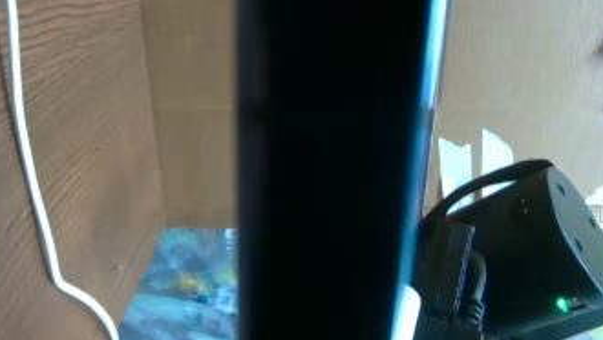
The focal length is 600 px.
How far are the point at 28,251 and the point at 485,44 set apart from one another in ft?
2.24

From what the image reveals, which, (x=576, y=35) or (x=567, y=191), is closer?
(x=567, y=191)

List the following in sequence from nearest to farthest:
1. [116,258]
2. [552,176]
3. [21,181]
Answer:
[552,176] < [21,181] < [116,258]

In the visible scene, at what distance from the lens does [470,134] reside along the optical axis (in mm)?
949

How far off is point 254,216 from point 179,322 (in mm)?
1150

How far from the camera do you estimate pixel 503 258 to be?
0.746ft

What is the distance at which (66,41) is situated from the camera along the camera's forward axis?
61.5cm

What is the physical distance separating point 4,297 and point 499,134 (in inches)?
29.39

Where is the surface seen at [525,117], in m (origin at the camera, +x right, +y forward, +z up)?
(0.343, 0.937, 0.079)

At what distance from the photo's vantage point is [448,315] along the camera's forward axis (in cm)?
15.8

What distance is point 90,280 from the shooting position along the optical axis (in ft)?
2.19

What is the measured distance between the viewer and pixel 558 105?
0.93 metres

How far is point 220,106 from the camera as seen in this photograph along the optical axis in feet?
3.15

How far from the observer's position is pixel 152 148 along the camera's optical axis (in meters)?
0.94

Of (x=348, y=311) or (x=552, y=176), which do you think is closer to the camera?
(x=348, y=311)

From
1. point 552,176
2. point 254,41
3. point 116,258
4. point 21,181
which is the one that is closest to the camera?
point 254,41

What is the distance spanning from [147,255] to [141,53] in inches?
11.90

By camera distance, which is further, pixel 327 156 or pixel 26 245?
pixel 26 245

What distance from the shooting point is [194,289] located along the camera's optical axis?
1.11 m

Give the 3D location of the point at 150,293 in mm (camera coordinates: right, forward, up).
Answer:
(-286, 1101, -234)

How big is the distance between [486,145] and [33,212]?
68.8 centimetres

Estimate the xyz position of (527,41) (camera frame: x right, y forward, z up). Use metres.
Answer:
(0.326, 0.889, 0.185)

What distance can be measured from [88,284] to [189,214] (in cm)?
38.3
